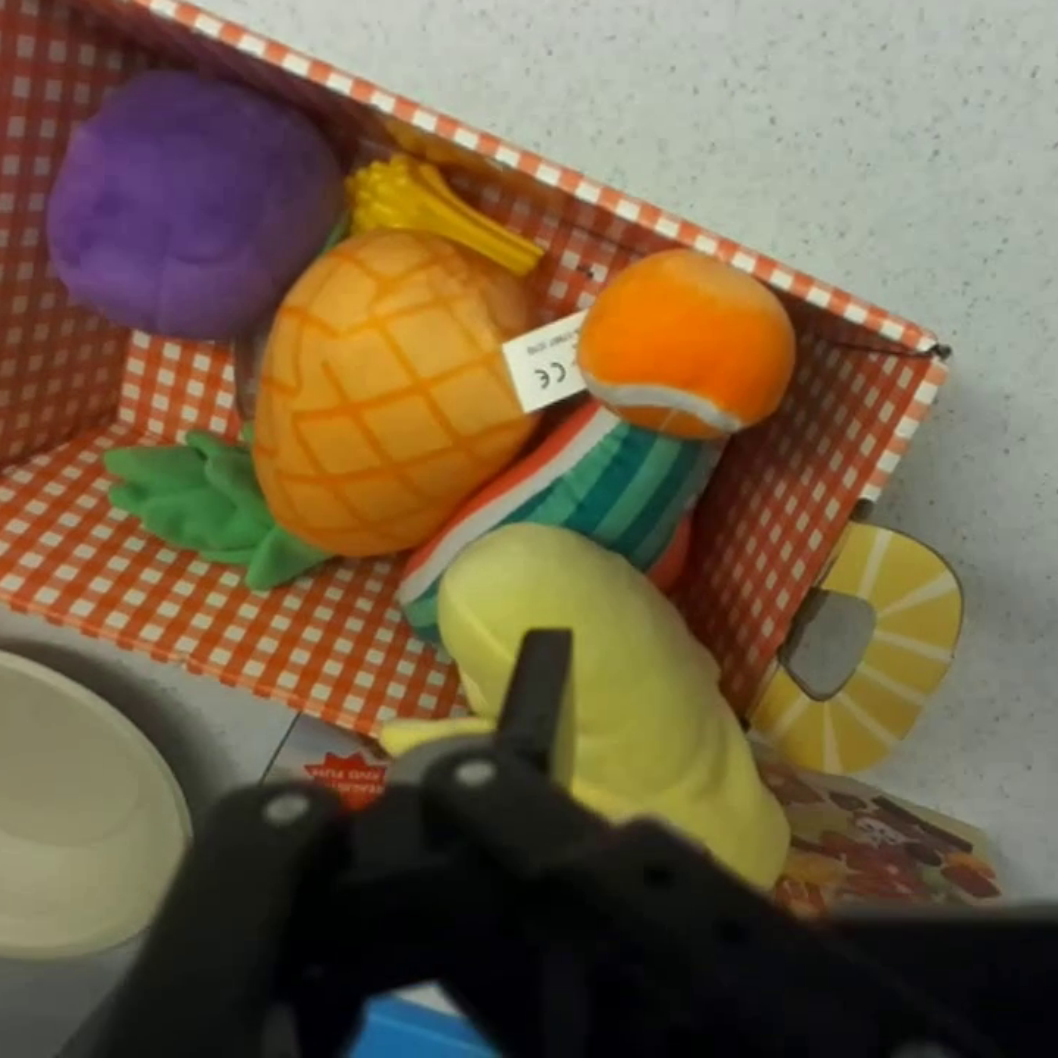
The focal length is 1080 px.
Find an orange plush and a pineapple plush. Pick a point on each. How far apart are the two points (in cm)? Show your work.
Orange plush: pixel (688, 338), depth ≈ 24.4 cm
Pineapple plush: pixel (387, 397), depth ≈ 28.3 cm
Gap in the image plane ≈ 7.8 cm
Depth gap = 28.3 − 24.4 = 3.9 cm
Total distance = √(gap in the image plane² + depth gap²) = √(7.8² + 3.9²) = 8.7 cm
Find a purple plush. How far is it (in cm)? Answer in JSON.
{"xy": [196, 207], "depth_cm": 29.6}
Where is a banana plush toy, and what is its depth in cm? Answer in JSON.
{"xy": [644, 706], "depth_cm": 26.8}
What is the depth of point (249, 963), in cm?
8.8
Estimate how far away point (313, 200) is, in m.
0.314
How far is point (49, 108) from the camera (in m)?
0.307
